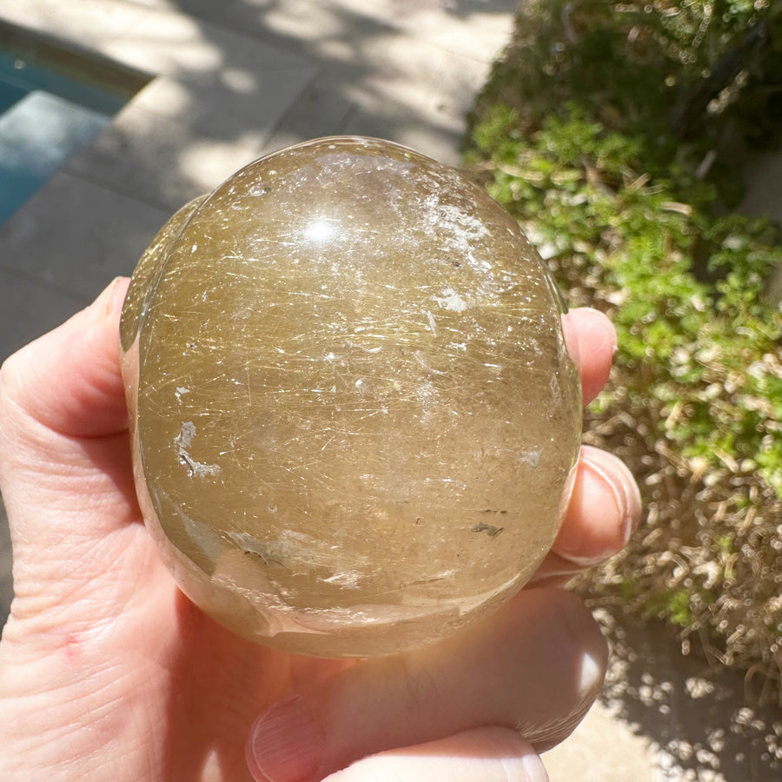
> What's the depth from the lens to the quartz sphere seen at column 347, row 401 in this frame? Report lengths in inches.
Estimated at 6.5 in.
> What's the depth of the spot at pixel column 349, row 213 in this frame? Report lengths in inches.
Estimated at 6.8 in.
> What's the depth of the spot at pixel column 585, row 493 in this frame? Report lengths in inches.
Estimated at 8.2 in.
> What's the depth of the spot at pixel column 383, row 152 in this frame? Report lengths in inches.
Estimated at 7.2 in.
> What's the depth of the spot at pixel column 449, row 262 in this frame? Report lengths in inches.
Estimated at 6.8 in.
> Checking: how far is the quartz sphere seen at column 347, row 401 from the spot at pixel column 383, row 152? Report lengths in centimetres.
About 3.9 cm.
